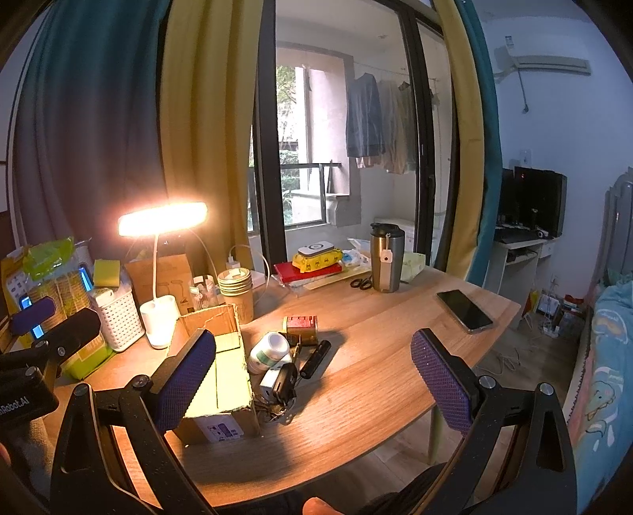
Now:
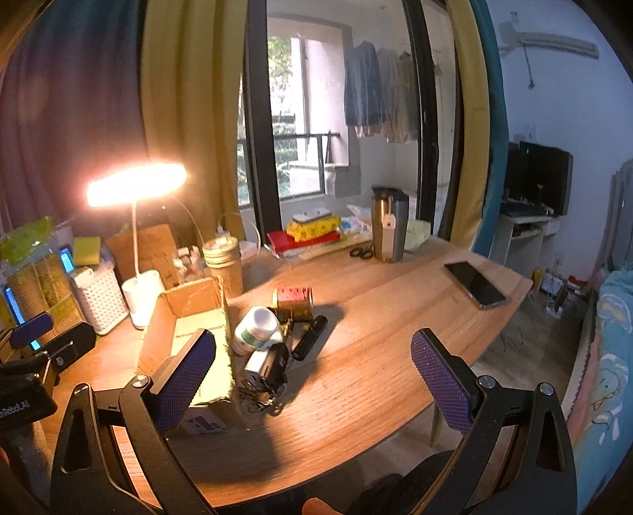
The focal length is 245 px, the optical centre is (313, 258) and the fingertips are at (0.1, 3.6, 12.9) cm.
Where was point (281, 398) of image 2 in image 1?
[291, 410]
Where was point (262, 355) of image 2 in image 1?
[275, 373]
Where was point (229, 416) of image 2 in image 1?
[247, 424]
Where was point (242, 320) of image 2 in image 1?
[258, 343]
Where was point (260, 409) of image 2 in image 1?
[272, 419]
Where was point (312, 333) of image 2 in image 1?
[317, 356]
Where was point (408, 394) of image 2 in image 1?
[401, 406]
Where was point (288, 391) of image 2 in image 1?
[297, 404]
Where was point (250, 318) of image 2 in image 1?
[265, 341]
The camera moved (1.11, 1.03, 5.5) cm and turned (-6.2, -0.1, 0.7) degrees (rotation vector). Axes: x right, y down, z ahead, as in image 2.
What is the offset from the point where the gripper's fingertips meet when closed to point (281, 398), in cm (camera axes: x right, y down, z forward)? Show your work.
In image 1: (291, 410)
Lens distortion: too large to triangulate
Estimated depth ~ 26.9 cm
Right of the camera ~ -4.0 cm
Down from the camera ~ 17.5 cm
From the fingertips = (right, down, depth) - fingertips = (-4.0, 17.5, 26.9) - (0.1, 3.6, 12.9) = (-4.1, 13.9, 14.0) cm
Between the fingers? no
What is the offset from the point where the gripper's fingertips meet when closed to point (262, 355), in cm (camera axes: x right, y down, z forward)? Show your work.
In image 1: (275, 373)
Lens distortion: small
With the camera's turn undone = (275, 373) rotated by (6.2, 0.1, -0.7) degrees = (278, 342)
Parallax in x = 278 - 262 = 16 px
Pixels from centre = 278 - 313 = -35 px
Depth = (focal length * move right - pixels from centre * move ahead) / parallax = (245 * 1.11 - (-35) * 5.5) / 16 = (271.95 - (-192.5)) / 16 = 464.45 / 16 = 29.0 cm
Right of the camera ~ -6.4 cm
Down from the camera ~ 12.3 cm
From the fingertips = (right, down, depth) - fingertips = (-6.4, 12.3, 29.0) - (0.1, 3.6, 12.9) = (-6.5, 8.7, 16.1) cm
Between the fingers? no
